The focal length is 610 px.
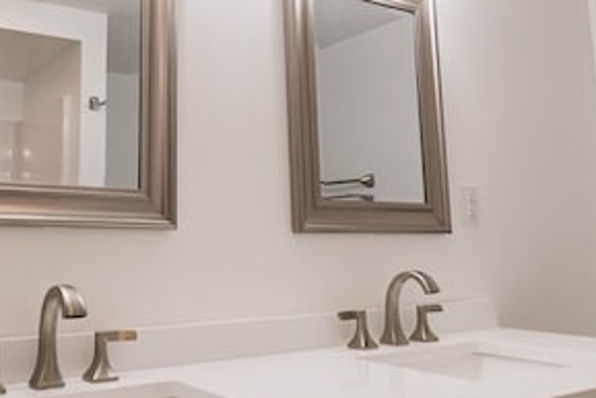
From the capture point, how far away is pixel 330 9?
1.67 metres

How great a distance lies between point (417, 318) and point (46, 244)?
3.24 feet

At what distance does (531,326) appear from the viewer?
209cm

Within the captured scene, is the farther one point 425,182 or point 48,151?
point 425,182

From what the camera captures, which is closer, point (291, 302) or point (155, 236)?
point (155, 236)

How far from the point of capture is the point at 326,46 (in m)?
1.64

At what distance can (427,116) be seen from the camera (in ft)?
6.06

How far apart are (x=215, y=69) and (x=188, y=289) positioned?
0.51 meters

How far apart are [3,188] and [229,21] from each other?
686mm

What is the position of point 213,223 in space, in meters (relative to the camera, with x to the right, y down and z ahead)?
(-0.19, 0.05, 1.35)

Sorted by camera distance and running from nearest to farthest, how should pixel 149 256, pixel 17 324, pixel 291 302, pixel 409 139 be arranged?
pixel 17 324, pixel 149 256, pixel 291 302, pixel 409 139

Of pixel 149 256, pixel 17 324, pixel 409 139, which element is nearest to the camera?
pixel 17 324

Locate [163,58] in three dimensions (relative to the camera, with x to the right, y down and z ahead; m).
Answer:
(-0.29, -0.30, 1.27)

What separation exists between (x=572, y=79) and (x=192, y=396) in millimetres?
1896

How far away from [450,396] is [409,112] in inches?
37.4

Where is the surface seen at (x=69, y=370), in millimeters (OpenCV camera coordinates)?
(-426, 320, 1093)

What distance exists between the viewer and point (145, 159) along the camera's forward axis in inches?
48.7

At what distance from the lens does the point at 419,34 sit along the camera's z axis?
73.7 inches

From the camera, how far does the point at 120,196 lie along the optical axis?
119 centimetres

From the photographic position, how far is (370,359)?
4.71 feet

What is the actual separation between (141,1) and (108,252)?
546 mm

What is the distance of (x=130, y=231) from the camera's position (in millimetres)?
1218

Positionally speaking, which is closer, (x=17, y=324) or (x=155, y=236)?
(x=17, y=324)
